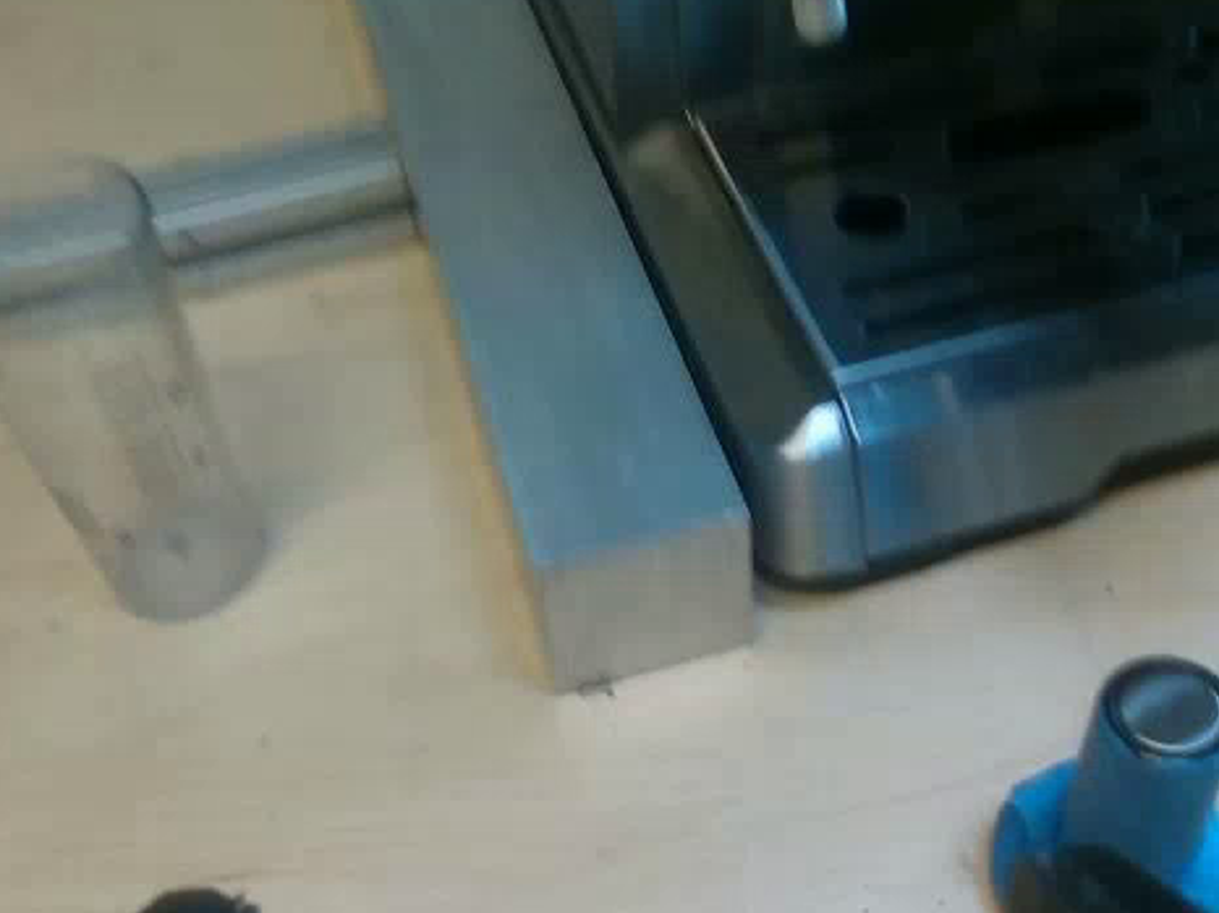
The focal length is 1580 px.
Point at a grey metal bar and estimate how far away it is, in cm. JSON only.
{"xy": [568, 357], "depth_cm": 39.4}
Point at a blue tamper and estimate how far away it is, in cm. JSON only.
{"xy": [1144, 786], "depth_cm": 29.0}
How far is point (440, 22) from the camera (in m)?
0.49
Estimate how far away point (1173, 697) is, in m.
0.29
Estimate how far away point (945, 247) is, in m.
0.39
